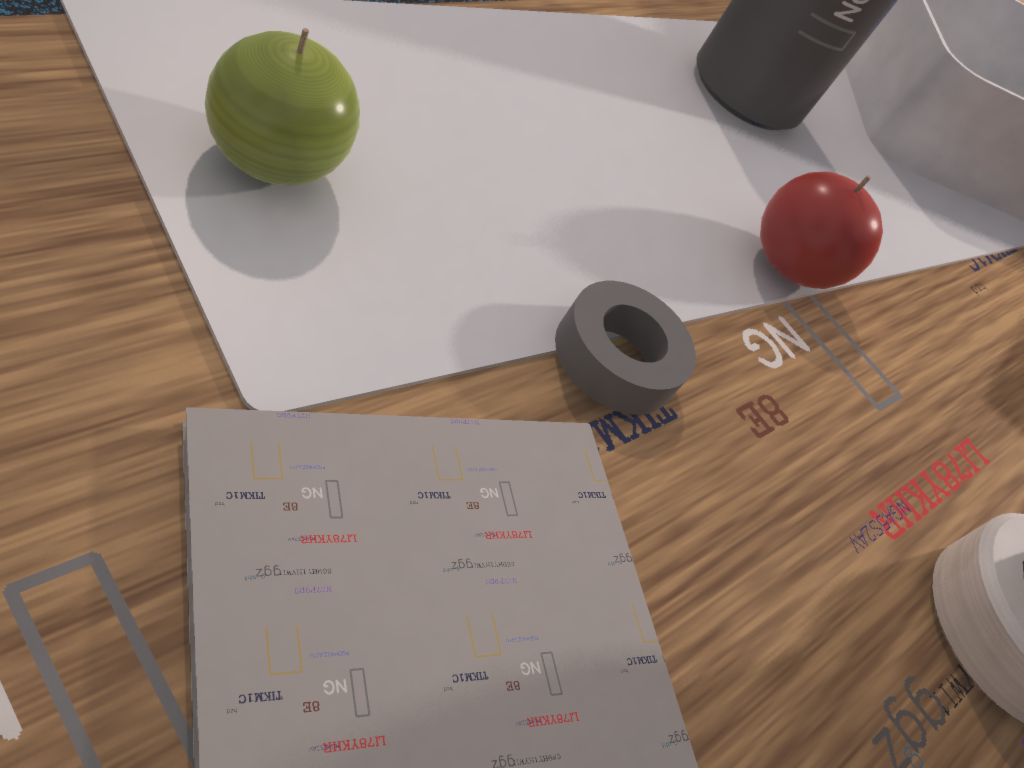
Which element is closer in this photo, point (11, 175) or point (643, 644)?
point (643, 644)

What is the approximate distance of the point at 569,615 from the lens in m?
0.319

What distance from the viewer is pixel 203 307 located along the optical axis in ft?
1.126

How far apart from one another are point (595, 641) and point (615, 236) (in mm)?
226

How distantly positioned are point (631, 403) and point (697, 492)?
0.047m

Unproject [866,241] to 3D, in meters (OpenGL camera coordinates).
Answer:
(0.181, 0.073, -0.474)

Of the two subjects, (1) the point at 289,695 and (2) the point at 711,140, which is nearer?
(1) the point at 289,695

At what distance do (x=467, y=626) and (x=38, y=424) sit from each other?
15.1 cm

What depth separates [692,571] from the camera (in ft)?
1.200

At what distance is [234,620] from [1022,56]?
800 mm

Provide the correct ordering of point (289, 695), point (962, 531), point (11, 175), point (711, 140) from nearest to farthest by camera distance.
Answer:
1. point (289, 695)
2. point (11, 175)
3. point (962, 531)
4. point (711, 140)

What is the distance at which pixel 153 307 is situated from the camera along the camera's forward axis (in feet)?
1.107

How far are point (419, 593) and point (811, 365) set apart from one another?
0.876 ft

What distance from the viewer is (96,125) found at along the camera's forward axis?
378 millimetres

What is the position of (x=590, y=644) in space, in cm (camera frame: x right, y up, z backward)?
(2.7, -8.9, -31.6)

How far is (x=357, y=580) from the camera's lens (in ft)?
0.970

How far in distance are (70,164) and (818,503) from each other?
344mm

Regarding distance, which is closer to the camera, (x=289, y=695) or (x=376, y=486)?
(x=289, y=695)

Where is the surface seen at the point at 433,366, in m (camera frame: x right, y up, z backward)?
(-0.031, 0.007, -0.371)

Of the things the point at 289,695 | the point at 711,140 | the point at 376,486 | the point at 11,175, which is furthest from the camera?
the point at 711,140

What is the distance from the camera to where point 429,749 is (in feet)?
0.896

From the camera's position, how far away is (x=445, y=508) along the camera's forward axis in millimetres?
325

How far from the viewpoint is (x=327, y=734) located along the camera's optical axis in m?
0.264
